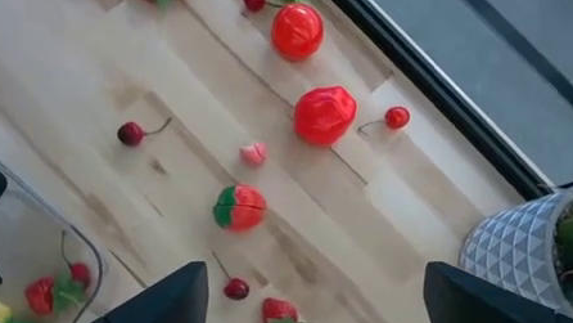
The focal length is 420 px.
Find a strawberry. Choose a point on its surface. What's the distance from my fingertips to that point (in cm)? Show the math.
Where the fingertips would meet: at (328, 279), depth ≈ 10.9 cm
Strawberry: at (280, 314), depth ≈ 36.8 cm
Ahead = object depth − fingertip depth = 36.8 − 10.9 = 25.9 cm
Right of the fingertips ≈ -1.6 cm
Down from the fingertips ≈ 7.5 cm
Total distance = √(ahead² + right² + down²) = √(25.9² + (-1.6)² + 7.5²) = 27.0 cm
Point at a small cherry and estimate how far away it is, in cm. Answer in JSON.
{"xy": [131, 133], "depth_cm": 39.1}
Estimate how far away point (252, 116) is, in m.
0.436
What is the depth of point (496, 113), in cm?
152.6
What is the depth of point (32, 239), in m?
0.373
